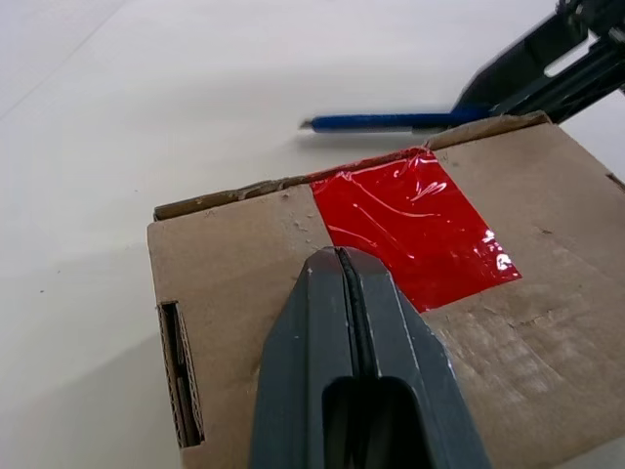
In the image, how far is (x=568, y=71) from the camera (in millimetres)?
156

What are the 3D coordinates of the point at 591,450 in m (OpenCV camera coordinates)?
(0.058, 0.045, 0.078)

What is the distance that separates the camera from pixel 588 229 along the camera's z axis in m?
0.112

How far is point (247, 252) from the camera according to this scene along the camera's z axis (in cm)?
10.7

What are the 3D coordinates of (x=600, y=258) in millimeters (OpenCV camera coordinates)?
(81, 7, 106)

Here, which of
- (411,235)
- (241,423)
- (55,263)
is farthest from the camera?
(55,263)

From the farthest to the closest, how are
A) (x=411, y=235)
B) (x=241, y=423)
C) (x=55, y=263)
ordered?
(x=55, y=263)
(x=411, y=235)
(x=241, y=423)

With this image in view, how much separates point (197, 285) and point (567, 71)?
16.8 cm

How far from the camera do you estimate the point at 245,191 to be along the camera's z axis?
122 millimetres

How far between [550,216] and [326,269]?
3.13 inches

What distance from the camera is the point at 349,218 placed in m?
0.115

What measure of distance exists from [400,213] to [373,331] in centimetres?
6.1

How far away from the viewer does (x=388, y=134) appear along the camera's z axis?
0.206 metres

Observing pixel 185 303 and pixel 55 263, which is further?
pixel 55 263

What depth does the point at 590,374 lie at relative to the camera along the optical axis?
88 millimetres

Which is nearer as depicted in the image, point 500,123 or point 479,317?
point 479,317

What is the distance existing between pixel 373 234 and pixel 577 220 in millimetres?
62

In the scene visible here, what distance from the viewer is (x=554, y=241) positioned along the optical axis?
0.110 m

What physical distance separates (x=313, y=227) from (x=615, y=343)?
0.082 m

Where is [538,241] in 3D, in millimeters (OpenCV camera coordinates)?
(66, 2, 110)

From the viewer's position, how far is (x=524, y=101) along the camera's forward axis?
163 millimetres
